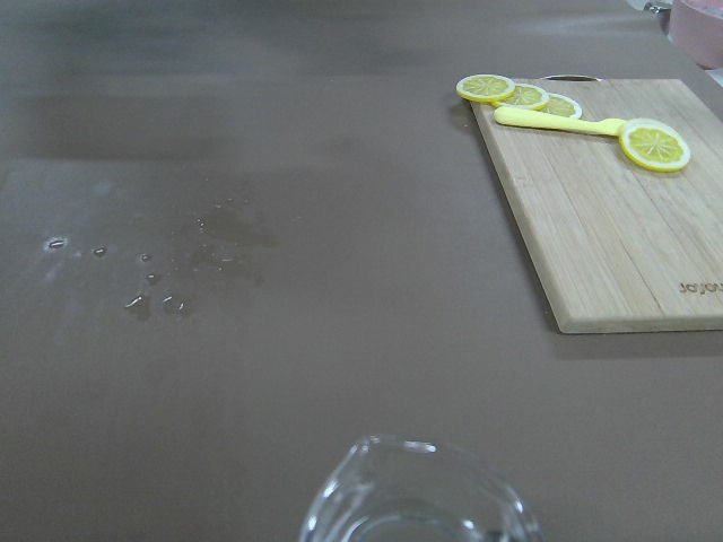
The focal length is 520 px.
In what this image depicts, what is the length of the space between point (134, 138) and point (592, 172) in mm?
412

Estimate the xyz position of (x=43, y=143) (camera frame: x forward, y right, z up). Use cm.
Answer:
(47.5, -29.1, 11.4)

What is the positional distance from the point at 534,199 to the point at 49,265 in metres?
0.366

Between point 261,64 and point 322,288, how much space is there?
355mm

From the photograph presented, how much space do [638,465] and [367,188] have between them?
28.1cm

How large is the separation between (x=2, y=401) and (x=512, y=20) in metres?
0.725

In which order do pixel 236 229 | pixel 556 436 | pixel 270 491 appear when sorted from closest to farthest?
pixel 270 491, pixel 556 436, pixel 236 229

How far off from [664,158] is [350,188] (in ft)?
0.890

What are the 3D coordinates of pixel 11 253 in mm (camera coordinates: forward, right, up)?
(378, -255, 12)

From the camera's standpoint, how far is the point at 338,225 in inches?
16.21

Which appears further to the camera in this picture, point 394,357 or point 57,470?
point 394,357

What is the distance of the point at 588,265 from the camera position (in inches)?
14.37

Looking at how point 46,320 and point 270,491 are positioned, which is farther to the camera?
point 46,320

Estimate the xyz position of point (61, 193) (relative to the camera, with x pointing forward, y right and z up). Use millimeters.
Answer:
(427, -247, 62)

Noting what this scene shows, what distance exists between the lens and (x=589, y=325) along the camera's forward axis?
1.101ft

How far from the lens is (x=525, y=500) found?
0.880 ft

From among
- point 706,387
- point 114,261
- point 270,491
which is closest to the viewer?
point 270,491

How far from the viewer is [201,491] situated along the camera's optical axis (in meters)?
0.266

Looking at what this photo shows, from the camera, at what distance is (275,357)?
324 millimetres

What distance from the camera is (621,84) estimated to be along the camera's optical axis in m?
0.562

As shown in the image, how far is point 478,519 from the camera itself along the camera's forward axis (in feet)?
0.842

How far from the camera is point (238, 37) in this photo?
0.652 m

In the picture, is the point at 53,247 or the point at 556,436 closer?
the point at 556,436
